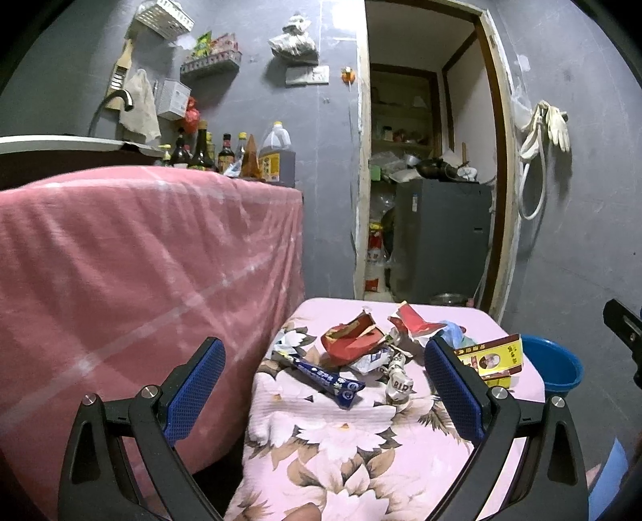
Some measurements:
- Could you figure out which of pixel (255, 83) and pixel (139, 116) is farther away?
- pixel (255, 83)
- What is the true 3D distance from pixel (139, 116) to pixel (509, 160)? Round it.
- 147 centimetres
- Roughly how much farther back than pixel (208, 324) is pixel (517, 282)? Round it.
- 68 centimetres
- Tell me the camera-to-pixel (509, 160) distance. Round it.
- 80 centimetres
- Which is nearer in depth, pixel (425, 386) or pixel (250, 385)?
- pixel (425, 386)
